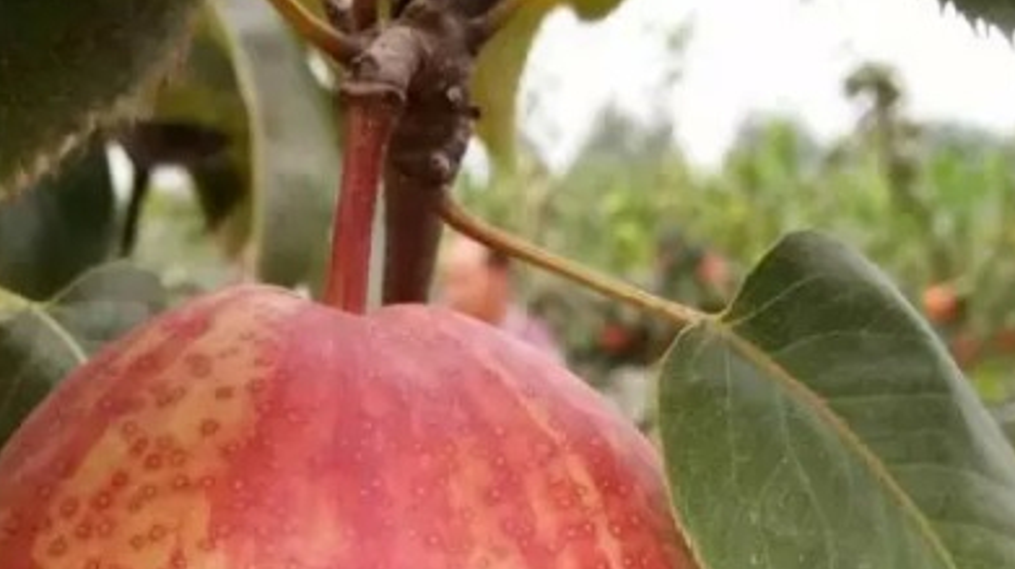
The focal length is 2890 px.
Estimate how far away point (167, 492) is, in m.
0.253
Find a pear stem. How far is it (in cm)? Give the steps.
Position in the image: (359, 196)
Edge pixels: (343, 307), (375, 89)
Apparent size = sqrt((375 - 343)^2 + (307 - 89)^2) = 220 px
Real size ≈ 2.1 cm
Distance from the camera = focal length * real size / apparent size = 2890 * 2.1 / 220 = 27.6 cm
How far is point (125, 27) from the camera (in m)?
0.244
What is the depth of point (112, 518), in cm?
25.4
